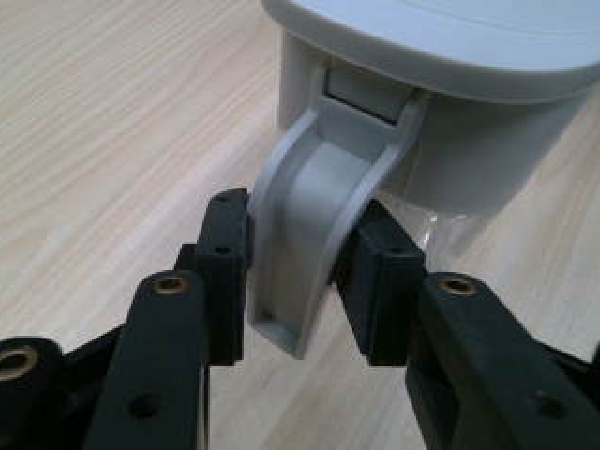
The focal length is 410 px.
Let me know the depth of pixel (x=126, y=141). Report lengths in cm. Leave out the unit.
21.0
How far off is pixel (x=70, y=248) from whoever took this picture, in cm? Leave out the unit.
17.2
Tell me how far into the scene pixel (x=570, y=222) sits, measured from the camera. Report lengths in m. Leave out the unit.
0.197
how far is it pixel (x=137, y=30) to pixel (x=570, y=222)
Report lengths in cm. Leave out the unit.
27.8
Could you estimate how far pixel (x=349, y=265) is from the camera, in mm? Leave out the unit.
96
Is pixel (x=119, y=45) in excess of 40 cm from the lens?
no
